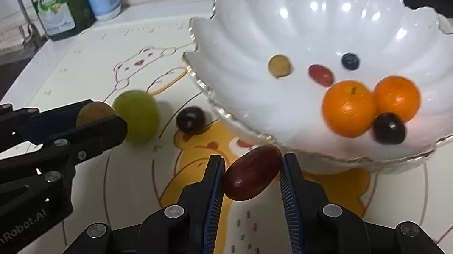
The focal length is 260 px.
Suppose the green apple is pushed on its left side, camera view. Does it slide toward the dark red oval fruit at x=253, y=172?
yes

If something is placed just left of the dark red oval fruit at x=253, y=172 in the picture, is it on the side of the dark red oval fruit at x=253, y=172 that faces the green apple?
yes

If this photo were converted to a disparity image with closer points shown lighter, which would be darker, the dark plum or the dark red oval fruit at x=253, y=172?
the dark plum

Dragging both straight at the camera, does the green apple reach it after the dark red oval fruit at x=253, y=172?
yes

